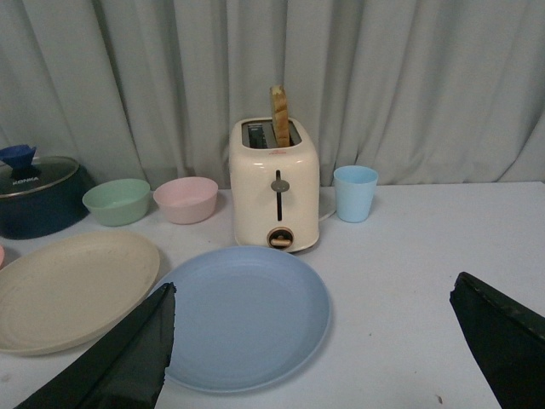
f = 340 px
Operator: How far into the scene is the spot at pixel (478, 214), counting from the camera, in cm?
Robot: about 62.5 cm
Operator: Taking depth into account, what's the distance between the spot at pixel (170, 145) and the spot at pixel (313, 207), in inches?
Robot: about 12.8 in
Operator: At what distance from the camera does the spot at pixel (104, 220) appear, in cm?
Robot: about 60.5 cm
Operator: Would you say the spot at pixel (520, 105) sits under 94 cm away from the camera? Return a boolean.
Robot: true
